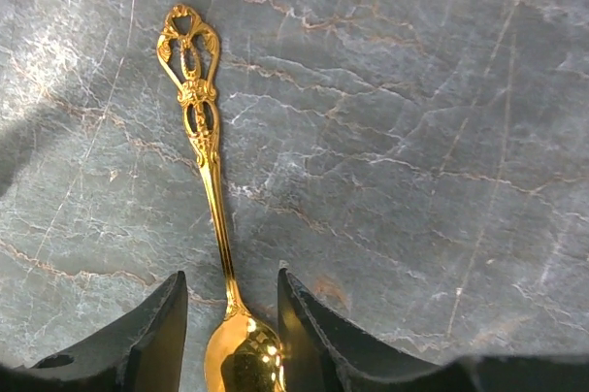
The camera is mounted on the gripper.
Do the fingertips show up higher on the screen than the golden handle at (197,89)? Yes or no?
No.

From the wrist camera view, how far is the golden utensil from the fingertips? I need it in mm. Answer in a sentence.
It measures 31 mm.

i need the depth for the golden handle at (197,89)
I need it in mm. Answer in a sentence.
I'd say 143 mm.

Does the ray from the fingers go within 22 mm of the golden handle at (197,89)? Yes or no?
No

